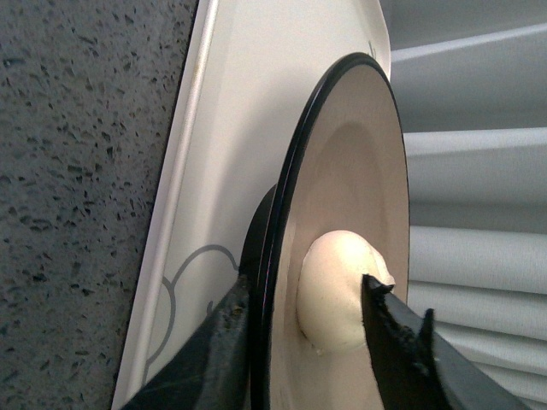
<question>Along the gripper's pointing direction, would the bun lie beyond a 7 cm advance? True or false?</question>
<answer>false</answer>
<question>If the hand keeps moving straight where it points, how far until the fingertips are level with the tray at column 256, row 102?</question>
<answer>9.5 cm</answer>
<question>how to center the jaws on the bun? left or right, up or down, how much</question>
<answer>right 1.5 cm and down 3.6 cm</answer>
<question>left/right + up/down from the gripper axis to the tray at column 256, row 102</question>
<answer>left 1.7 cm and up 3.1 cm</answer>
